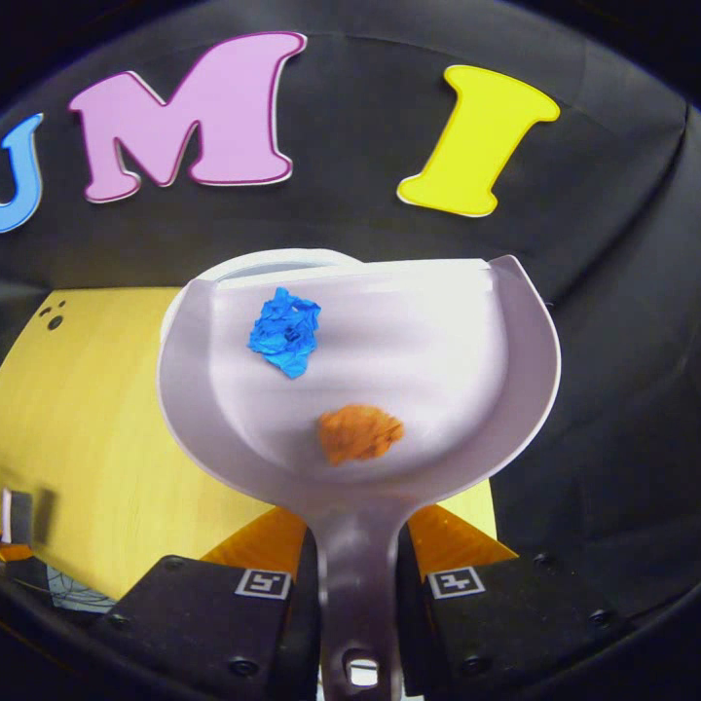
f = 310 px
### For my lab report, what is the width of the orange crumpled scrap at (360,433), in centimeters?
Around 4.4cm

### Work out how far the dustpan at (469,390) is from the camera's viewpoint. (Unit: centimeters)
Around 15.9cm

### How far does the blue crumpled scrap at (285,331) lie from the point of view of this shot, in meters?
Around 0.174m

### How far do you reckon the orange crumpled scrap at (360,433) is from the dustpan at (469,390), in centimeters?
Around 6.4cm

